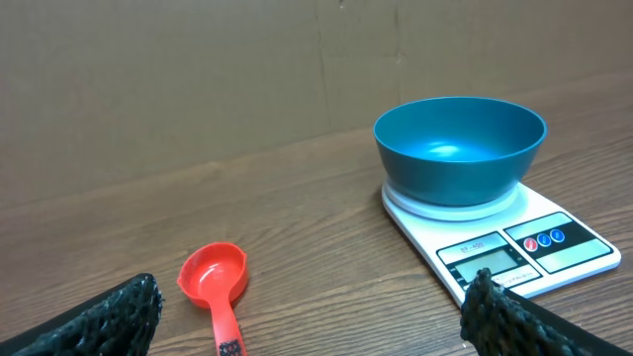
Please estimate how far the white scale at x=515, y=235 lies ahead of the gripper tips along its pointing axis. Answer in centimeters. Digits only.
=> 17.5
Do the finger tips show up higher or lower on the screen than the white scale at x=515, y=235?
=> lower
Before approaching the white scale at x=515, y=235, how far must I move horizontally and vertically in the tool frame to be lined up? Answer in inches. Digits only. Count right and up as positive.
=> [7.3, -4.2]
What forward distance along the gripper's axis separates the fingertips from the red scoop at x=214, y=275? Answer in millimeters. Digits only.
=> 177
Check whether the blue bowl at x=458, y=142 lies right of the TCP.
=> yep
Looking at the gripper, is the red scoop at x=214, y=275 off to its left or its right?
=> left
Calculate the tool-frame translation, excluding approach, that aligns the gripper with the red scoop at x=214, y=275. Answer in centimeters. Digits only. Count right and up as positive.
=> [-10.4, -15.8]
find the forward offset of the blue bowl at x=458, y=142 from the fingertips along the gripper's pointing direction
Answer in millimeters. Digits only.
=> 315
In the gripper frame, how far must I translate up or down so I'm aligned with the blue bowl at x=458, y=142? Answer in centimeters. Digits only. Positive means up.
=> -6.6
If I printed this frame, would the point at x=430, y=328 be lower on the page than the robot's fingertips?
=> yep
